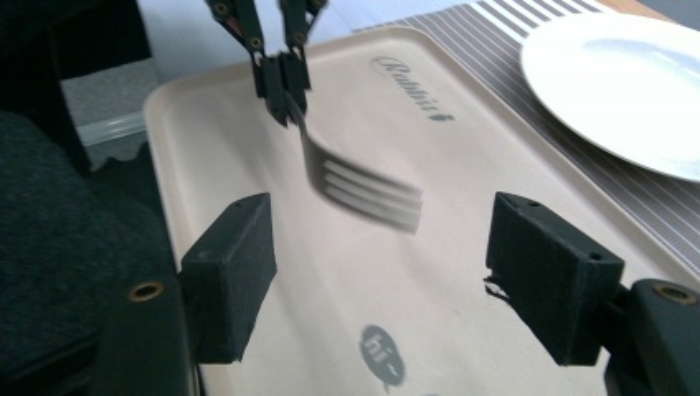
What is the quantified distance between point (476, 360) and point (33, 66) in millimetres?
456

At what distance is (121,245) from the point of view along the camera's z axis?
206 millimetres

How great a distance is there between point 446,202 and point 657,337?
0.193m

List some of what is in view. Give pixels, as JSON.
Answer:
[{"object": "tines", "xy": [368, 190]}]

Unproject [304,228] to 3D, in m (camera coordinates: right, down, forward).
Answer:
(-0.029, 0.020, 0.233)

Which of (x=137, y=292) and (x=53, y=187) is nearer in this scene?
(x=137, y=292)

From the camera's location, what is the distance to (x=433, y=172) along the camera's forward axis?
0.857ft

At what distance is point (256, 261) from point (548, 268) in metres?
0.068

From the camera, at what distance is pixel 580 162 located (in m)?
0.273

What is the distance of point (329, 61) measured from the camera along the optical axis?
0.339 m

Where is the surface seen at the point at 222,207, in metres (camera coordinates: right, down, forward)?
(-0.086, 0.006, 0.241)

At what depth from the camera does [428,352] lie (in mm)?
190

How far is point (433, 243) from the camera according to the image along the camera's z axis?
0.747ft

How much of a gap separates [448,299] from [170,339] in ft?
0.578

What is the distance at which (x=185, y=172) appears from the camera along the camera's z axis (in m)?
0.258

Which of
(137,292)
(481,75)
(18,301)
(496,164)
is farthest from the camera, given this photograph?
(481,75)

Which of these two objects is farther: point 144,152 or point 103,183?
point 144,152

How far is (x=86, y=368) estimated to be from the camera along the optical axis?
0.173 m
